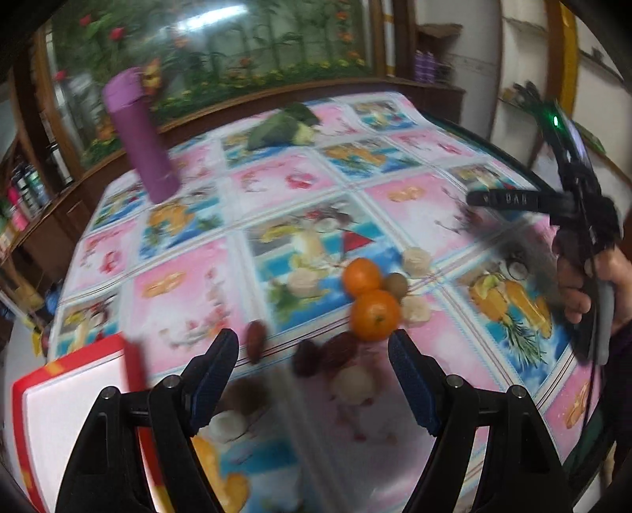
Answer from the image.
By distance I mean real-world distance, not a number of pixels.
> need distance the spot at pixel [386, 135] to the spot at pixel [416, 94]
110.8 cm
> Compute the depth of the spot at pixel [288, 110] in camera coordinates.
35.5 cm
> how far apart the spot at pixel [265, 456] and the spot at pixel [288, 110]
45.7 cm
